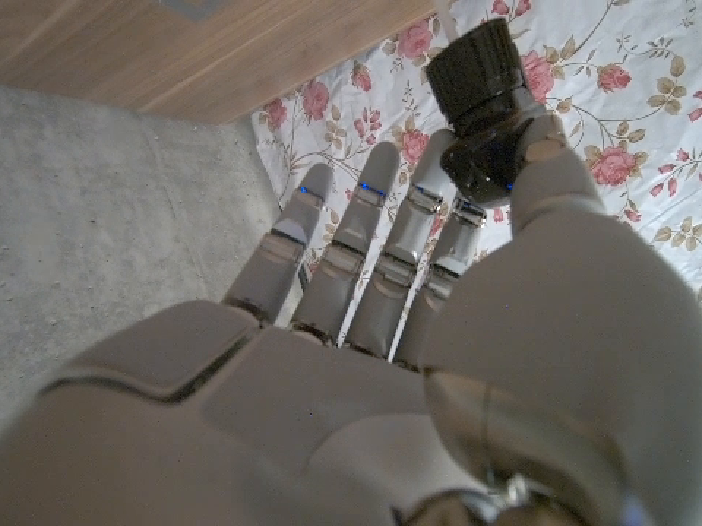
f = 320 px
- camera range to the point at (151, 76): 483 millimetres
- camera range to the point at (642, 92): 435 millimetres
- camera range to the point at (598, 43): 444 millimetres
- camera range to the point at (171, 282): 553 millimetres
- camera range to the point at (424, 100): 564 millimetres
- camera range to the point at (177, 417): 55 millimetres
